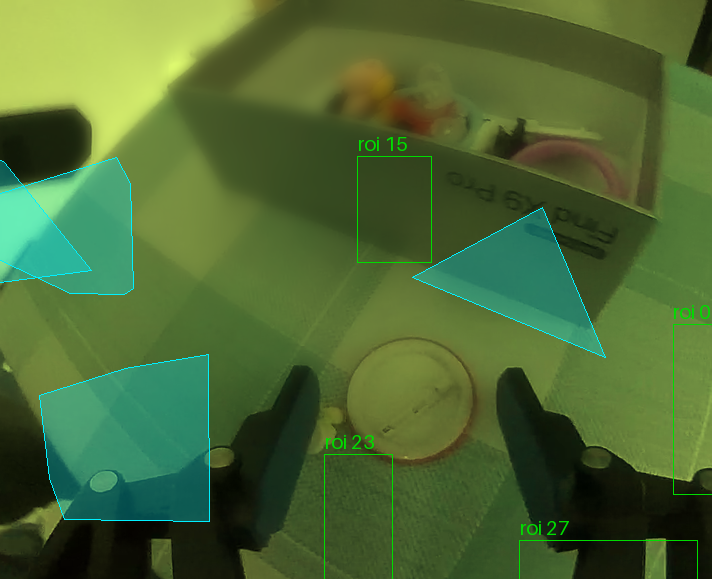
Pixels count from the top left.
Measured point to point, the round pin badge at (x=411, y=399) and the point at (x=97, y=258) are 181 mm apart.
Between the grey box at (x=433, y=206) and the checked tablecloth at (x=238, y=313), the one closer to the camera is the grey box.
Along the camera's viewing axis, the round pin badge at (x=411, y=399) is 130 mm out.
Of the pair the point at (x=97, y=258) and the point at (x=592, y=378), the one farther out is the point at (x=97, y=258).
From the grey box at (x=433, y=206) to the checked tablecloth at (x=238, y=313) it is 89 mm.
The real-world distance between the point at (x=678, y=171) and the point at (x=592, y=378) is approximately 121 mm.
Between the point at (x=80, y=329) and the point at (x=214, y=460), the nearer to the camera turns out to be the point at (x=214, y=460).
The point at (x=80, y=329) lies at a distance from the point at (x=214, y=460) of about 149 mm.
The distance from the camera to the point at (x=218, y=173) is 190 mm.
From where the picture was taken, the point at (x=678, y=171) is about 152 mm away.
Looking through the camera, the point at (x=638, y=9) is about 946 mm away.
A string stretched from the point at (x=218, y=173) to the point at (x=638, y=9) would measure 1575 mm.
